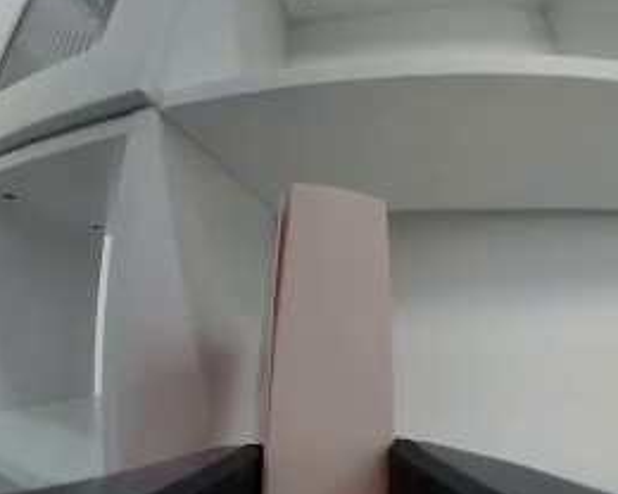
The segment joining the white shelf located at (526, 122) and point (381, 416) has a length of 8.5 inches.
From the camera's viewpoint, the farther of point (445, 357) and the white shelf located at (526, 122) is point (445, 357).
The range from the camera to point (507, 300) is 15.1 inches.
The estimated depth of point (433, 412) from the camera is 15.0 inches.
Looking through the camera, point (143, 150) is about 8.4 inches away.
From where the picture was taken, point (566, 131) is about 8.4 inches away.
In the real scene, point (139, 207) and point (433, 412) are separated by 14.7 inches, point to point.
